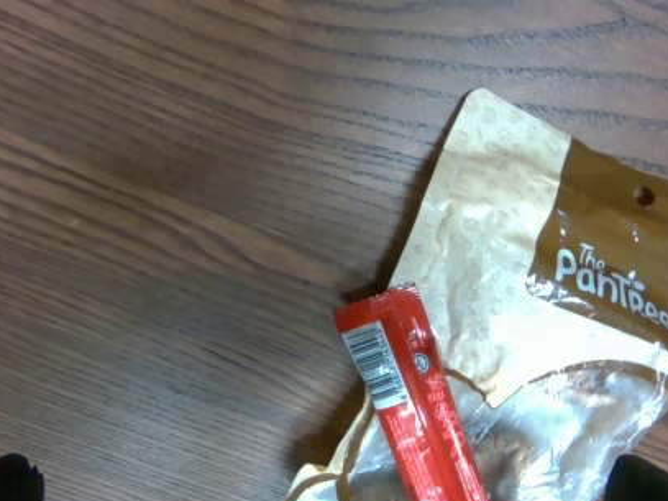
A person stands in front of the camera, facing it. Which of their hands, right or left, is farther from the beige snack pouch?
right
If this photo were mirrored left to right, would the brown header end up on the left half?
yes
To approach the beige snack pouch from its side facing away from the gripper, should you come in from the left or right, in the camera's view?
right
